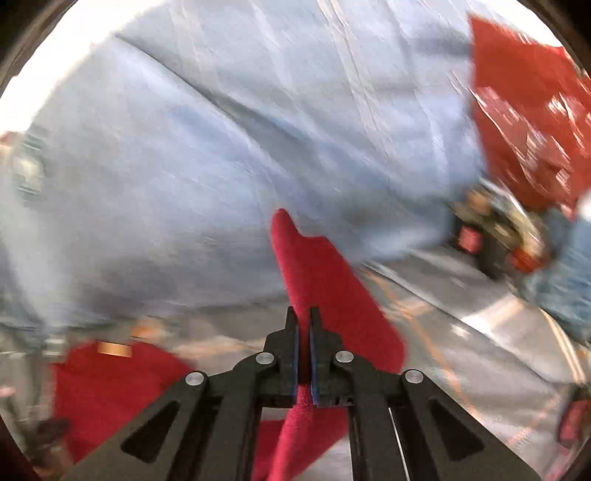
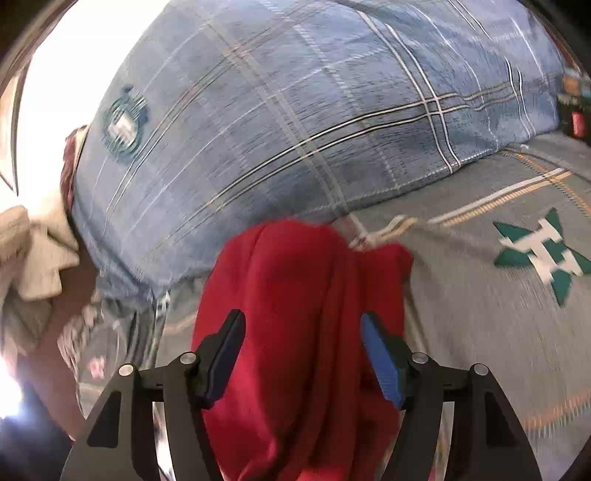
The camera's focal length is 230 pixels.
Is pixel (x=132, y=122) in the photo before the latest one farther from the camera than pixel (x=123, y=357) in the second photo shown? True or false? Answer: False
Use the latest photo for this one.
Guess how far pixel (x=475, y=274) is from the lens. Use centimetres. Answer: 13.1
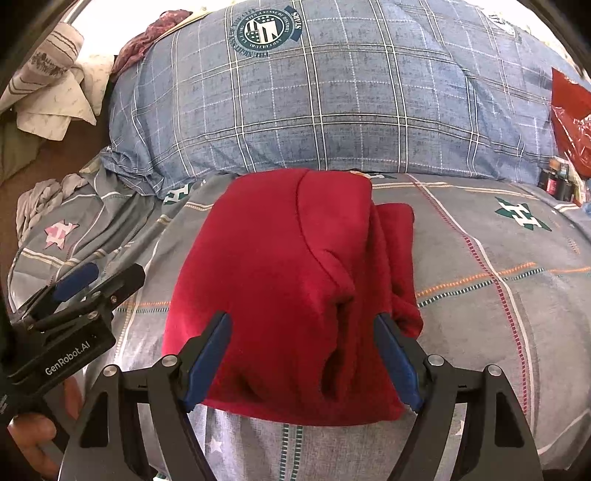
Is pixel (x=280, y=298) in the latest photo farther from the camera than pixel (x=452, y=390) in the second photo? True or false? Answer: True
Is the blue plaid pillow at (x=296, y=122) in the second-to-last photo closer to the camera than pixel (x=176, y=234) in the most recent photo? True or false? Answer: True
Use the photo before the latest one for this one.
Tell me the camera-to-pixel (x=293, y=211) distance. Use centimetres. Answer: 29.9
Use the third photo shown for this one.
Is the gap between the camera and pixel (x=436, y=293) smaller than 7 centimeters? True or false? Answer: False
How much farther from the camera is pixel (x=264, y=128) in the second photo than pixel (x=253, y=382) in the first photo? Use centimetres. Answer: 17.0
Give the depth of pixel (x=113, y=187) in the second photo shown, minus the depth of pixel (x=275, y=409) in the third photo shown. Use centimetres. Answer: 22.6
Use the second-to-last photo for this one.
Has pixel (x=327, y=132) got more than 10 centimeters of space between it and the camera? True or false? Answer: True
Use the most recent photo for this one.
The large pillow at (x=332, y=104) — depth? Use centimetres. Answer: 34.3
